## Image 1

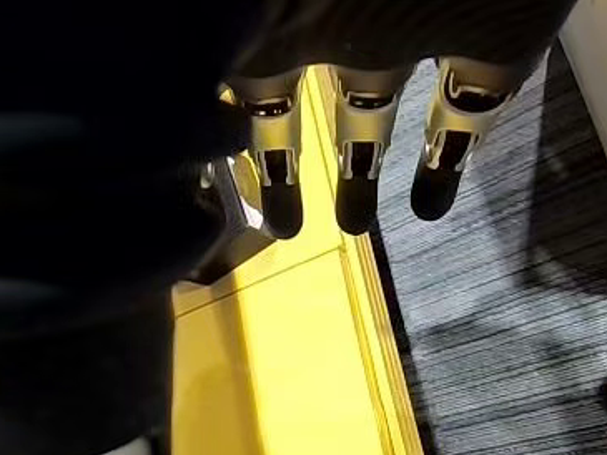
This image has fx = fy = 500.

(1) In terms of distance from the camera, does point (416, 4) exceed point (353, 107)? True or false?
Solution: false
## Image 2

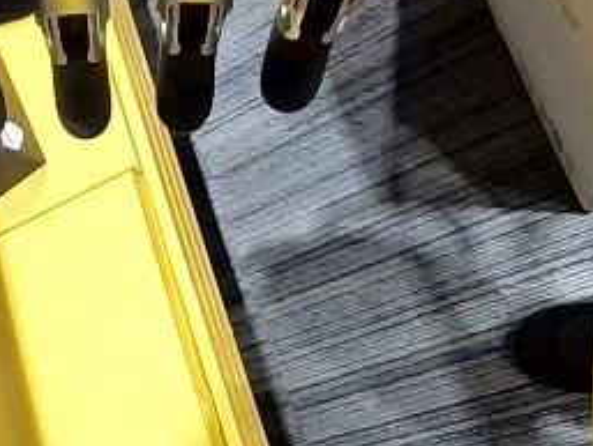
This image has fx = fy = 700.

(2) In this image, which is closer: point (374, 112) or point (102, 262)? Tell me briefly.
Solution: Closer: point (102, 262)
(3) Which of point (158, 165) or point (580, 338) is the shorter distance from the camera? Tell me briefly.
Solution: Point (158, 165), it seems.
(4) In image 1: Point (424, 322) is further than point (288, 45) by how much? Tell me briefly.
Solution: About 53.2 cm.
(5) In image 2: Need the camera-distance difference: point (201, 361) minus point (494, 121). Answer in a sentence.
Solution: I'd say -15.4 cm.
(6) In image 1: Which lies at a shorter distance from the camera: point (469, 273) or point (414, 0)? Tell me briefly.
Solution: Looks like point (414, 0).
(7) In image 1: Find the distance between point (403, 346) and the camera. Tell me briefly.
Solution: Close to 60.9 cm.
